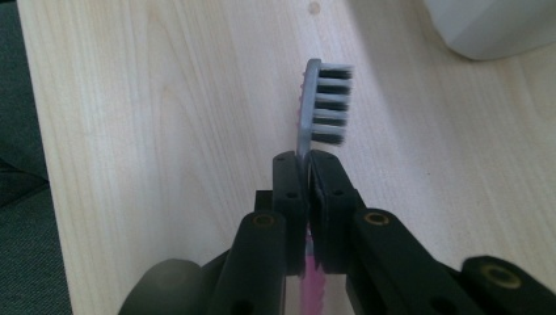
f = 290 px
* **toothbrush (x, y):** (319, 104)
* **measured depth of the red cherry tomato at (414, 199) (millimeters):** Not in the image.
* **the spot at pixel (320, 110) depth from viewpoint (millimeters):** 97
